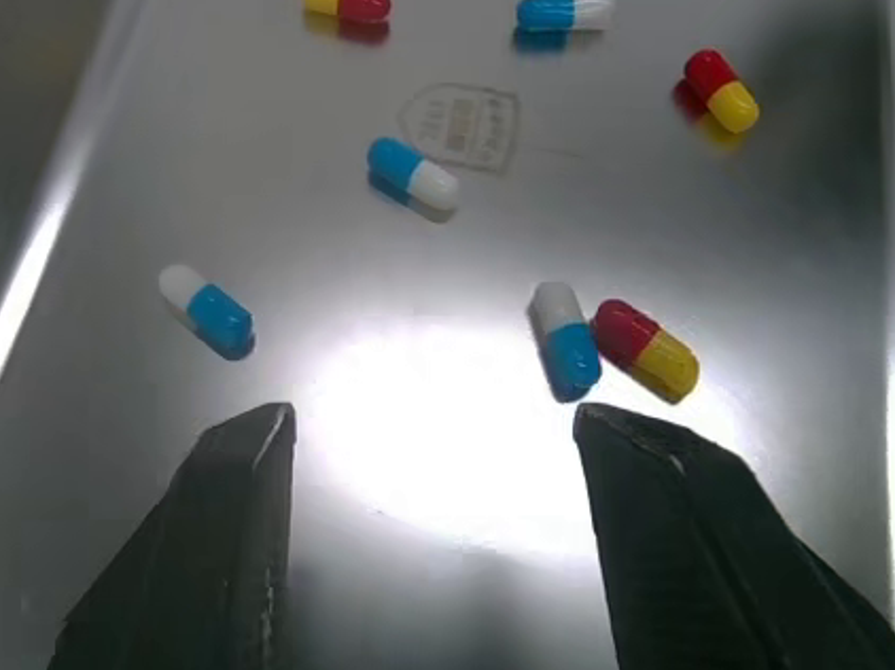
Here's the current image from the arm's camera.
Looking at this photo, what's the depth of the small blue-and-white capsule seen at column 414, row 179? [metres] The depth is 0.155 metres.
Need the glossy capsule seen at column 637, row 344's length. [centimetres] 2.0 centimetres, roughly.
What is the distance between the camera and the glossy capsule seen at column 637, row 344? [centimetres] The glossy capsule seen at column 637, row 344 sits about 14.0 centimetres away.
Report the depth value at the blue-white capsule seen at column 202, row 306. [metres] About 0.145 metres from the camera.
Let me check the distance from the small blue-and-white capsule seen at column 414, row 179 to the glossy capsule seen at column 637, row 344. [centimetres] Just about 5.0 centimetres.
